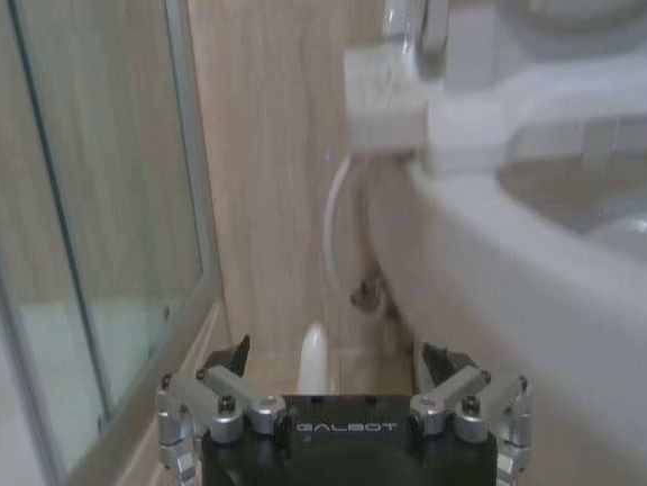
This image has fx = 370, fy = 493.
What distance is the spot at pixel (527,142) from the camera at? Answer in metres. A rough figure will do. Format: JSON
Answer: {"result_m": 0.34}
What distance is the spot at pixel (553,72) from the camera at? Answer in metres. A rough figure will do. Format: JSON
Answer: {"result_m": 0.38}
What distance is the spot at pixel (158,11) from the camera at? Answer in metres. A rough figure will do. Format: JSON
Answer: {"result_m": 0.66}
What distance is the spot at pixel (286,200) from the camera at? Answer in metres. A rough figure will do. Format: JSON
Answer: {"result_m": 0.77}
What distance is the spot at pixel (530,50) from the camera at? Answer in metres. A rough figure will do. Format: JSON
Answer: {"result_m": 0.38}
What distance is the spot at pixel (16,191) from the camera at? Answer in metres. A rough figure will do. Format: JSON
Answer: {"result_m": 0.39}
